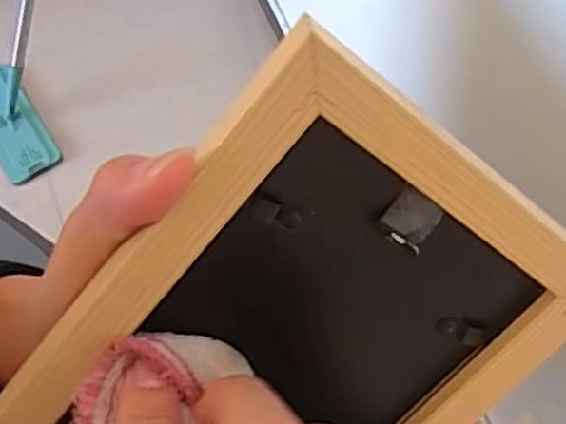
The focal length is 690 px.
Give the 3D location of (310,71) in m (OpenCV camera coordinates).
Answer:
(0.006, -0.032, 0.157)

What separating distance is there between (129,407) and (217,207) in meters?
0.055

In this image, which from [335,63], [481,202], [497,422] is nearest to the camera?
[335,63]

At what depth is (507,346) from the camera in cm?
20.0

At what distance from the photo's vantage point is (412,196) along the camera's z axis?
182 mm

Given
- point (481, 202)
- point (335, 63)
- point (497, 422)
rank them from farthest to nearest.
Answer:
point (497, 422)
point (481, 202)
point (335, 63)

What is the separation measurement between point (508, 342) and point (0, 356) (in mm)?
168

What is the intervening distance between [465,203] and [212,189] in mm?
66

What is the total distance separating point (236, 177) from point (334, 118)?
2.8 centimetres

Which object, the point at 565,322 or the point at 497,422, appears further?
the point at 497,422

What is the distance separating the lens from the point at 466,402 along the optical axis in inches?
8.15

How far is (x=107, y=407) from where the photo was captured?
184 millimetres

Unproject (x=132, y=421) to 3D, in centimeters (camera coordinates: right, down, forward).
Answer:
(-3.7, 5.2, 17.4)

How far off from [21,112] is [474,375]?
1554mm

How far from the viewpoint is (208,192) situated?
172mm

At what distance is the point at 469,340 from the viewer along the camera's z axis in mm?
203

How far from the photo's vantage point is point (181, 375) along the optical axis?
0.189 meters

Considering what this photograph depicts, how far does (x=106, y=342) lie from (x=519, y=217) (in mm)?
115

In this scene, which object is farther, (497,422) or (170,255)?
(497,422)

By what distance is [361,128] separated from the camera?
0.166m

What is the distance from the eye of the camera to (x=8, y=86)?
1589 millimetres

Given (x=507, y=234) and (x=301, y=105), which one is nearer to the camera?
(x=301, y=105)

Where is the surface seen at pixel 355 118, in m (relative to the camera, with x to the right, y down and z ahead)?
(0.018, -0.022, 0.165)
